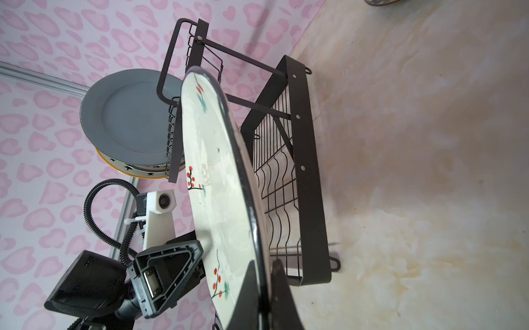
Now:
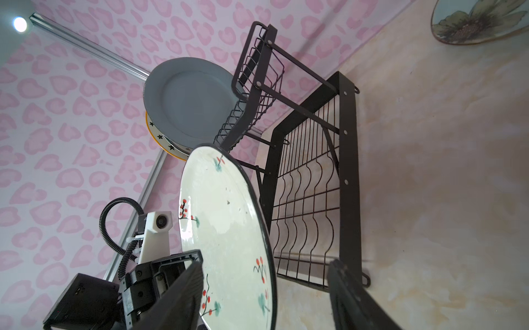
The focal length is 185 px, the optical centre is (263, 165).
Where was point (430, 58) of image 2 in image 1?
[366, 24]
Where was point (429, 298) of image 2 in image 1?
[390, 271]
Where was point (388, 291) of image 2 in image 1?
[355, 271]
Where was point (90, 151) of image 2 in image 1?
[56, 186]
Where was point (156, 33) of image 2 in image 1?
[100, 50]
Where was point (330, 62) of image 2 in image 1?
[284, 47]
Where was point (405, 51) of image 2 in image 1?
[345, 21]
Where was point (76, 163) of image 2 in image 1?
[43, 202]
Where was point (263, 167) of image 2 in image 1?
hidden
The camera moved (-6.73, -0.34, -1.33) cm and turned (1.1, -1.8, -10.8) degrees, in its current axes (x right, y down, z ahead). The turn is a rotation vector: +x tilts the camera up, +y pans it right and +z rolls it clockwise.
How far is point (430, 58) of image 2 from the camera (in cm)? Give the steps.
Same point in image 1: (366, 24)
Lens distortion: small, but non-square pixels can throw off triangulation
Depth by eye ≈ 31.0 cm
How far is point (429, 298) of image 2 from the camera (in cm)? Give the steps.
Same point in image 1: (390, 271)
Lens distortion: small, but non-square pixels can throw off triangulation
Depth by eye ≈ 21.3 cm
